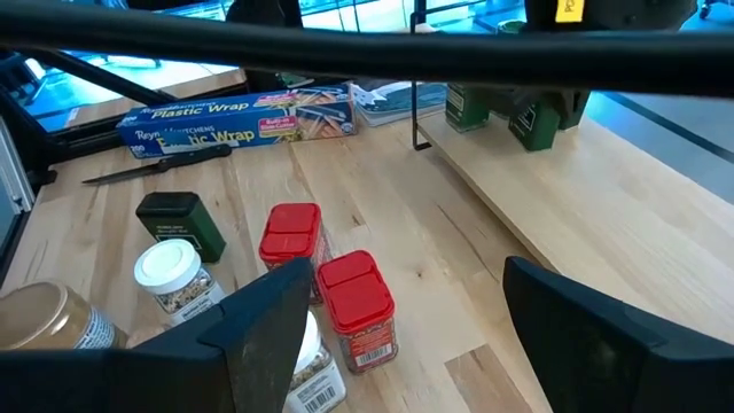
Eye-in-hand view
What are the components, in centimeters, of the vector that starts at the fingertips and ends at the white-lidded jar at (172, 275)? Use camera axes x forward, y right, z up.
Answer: (16.2, -15.8, -3.0)
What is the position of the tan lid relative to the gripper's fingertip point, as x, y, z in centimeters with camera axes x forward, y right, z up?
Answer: (14.8, -24.9, -4.9)
